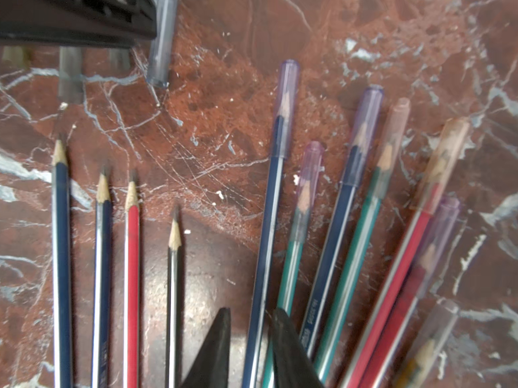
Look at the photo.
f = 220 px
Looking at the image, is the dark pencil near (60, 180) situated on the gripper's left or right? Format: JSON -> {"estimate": "left"}
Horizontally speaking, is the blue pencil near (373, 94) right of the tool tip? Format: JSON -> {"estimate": true}
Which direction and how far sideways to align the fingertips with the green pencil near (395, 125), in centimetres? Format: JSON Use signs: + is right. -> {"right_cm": 7.0}
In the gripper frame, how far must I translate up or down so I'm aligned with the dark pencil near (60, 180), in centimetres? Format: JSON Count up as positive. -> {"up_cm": 3.8}
